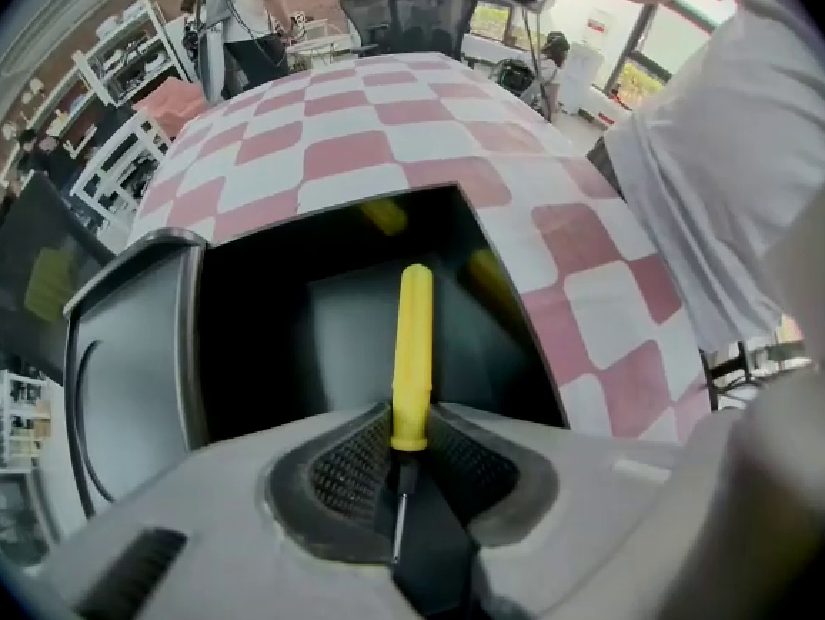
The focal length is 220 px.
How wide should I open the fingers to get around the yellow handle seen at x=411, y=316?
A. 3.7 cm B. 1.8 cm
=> B.
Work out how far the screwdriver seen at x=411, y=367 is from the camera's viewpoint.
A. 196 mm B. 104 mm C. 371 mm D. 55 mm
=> B.
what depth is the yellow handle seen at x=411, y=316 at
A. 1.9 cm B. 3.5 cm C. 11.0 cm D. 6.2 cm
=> C.
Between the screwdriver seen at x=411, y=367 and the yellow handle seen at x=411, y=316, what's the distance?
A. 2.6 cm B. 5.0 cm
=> A.
